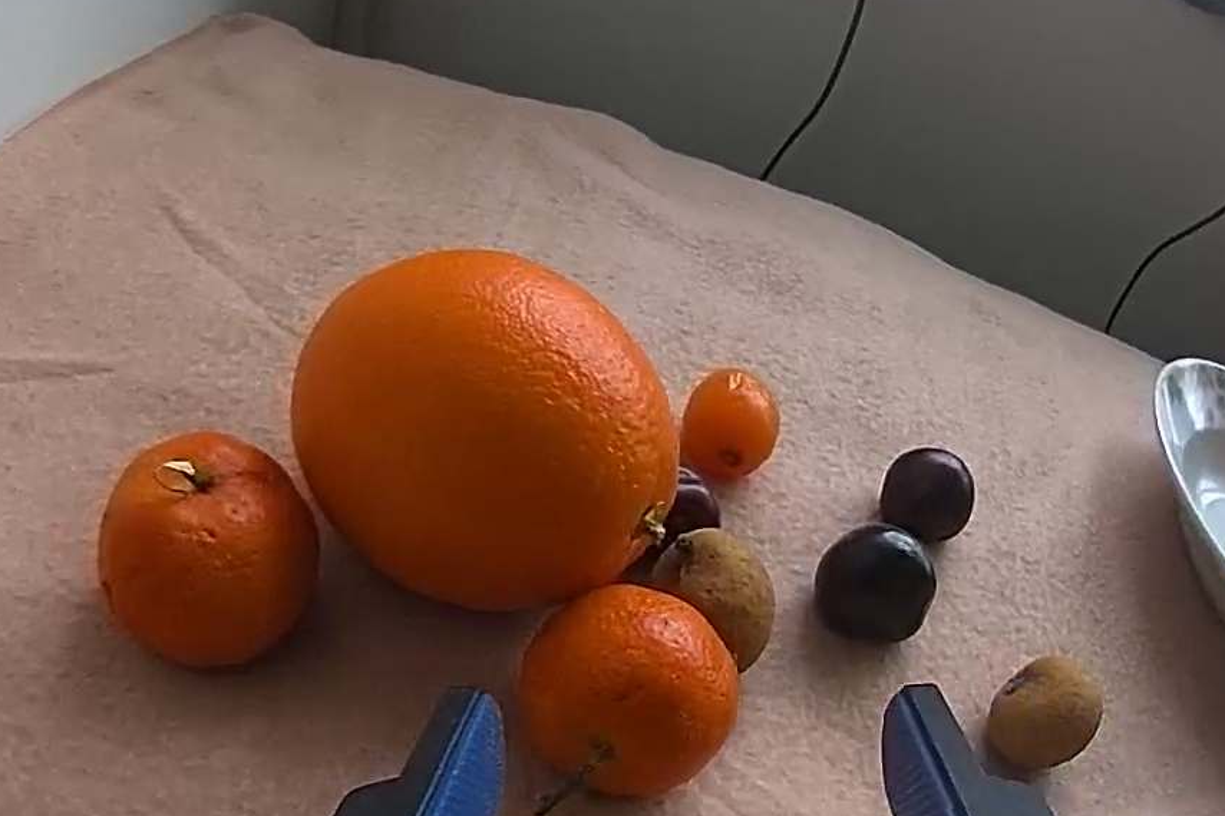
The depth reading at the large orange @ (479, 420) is 14 centimetres.
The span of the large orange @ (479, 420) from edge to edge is 7 centimetres.
